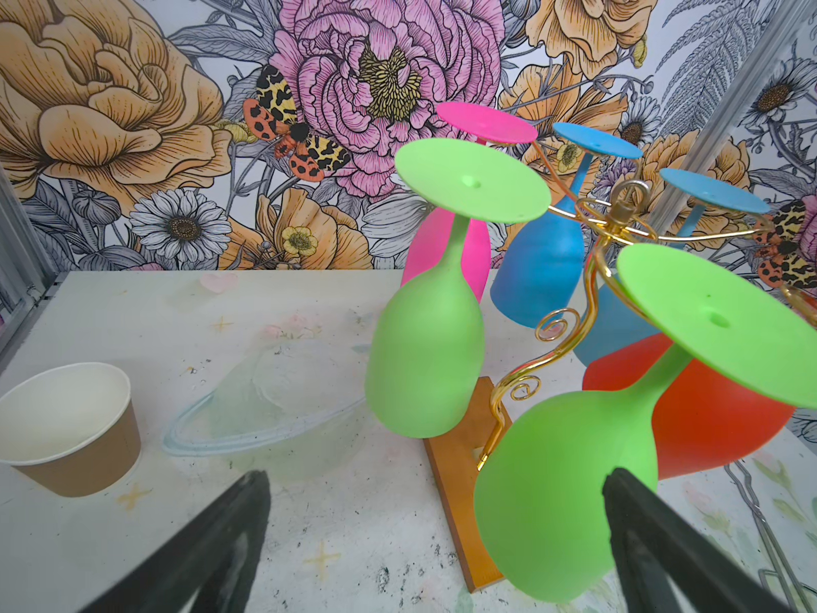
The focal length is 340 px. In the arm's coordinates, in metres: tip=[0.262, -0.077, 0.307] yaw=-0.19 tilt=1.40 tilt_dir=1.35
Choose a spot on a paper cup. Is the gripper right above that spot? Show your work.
Paper cup: at (60, 428)
Spot straight below the gripper: below the image
Offset right in the image ≈ -0.292 m
Offset up in the image ≈ 0.140 m
Image right, in the arm's axes = (cos(yaw), sin(yaw)) = (cos(-0.19), sin(-0.19)) = (0.982, -0.189)
Image up, in the arm's axes = (-sin(yaw), cos(yaw)) = (0.189, 0.982)
Move = offset right × image right + offset up × image up = -0.292 × (0.982, -0.189) + 0.140 × (0.189, 0.982) = (-0.260, 0.193) m
New position = tip + move = (0.262, -0.077) + (-0.260, 0.193) = (0.002, 0.116) m
Length of the move = √((-0.260)² + 0.193²) = 0.324 m
Lined up (within 0.02 m)? 0.324 ≥ 0.02, so no
